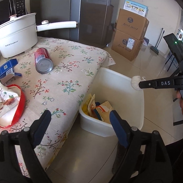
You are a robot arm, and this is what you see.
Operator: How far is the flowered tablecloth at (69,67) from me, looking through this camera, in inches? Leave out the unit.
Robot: 9.6
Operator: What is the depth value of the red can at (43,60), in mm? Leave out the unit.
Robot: 184
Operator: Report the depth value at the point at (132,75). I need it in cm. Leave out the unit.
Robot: 78.5
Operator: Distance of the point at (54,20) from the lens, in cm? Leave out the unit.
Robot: 41.4
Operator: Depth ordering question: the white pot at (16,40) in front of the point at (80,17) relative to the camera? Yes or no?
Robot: Yes.
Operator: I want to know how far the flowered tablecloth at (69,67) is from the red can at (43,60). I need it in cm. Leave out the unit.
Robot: 8.3
